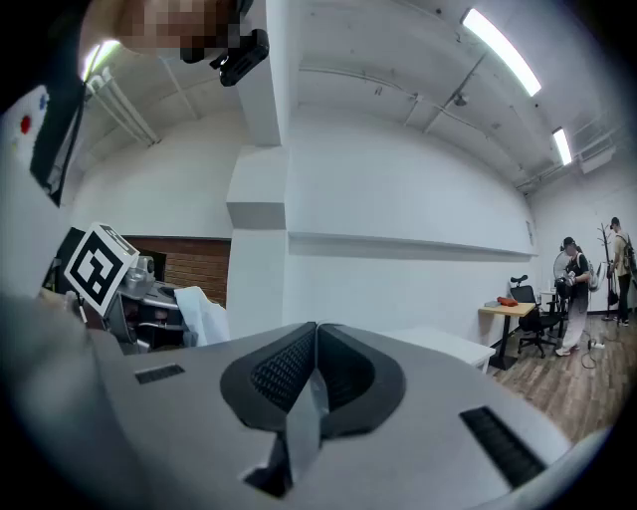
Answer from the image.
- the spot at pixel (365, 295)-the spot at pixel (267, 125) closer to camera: the spot at pixel (267, 125)
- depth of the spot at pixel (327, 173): 1.198 m
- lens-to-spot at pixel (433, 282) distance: 1.272 m
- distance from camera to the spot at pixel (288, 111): 1.107 m
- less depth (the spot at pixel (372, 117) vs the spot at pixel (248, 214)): the spot at pixel (248, 214)
